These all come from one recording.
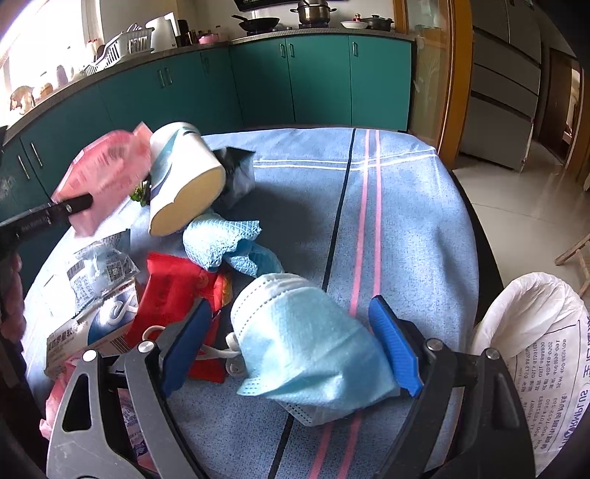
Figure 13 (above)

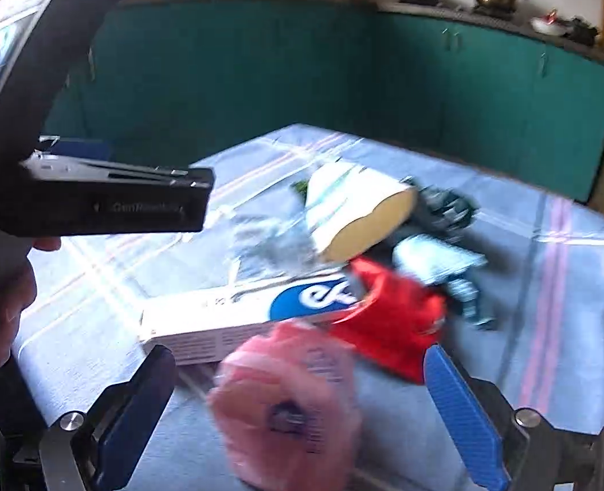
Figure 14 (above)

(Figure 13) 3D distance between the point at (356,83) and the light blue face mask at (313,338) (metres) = 1.636
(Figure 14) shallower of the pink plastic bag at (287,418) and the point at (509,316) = pink plastic bag at (287,418)
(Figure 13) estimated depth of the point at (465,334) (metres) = 0.105
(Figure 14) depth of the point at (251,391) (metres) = 0.123
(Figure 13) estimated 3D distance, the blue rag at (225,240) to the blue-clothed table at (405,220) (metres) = 0.143
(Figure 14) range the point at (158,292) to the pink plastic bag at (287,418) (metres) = 0.174
